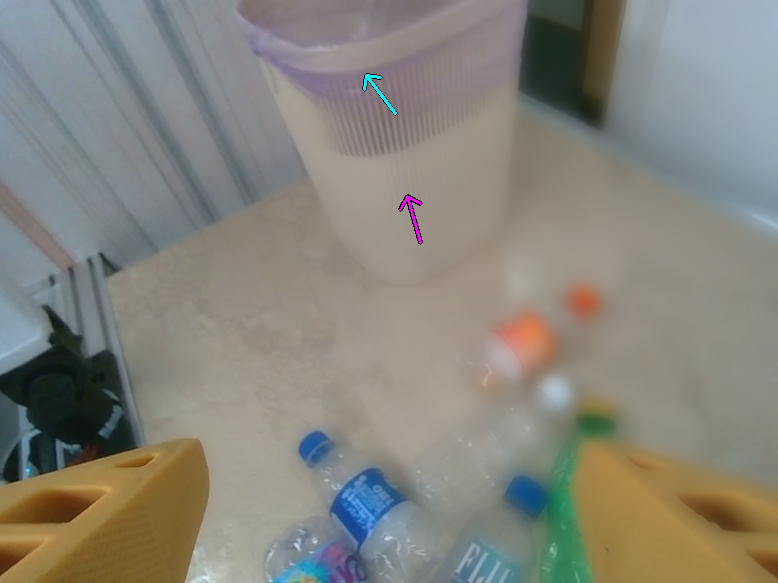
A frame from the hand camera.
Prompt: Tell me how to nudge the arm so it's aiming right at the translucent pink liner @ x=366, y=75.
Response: 2.0 cm to the left, then 5.3 cm up

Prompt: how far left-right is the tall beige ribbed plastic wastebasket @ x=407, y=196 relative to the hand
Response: 1.6 cm to the right

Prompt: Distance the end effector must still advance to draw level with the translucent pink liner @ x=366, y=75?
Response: 33.8 cm

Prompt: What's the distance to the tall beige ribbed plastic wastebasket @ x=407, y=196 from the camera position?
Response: 47.9 cm

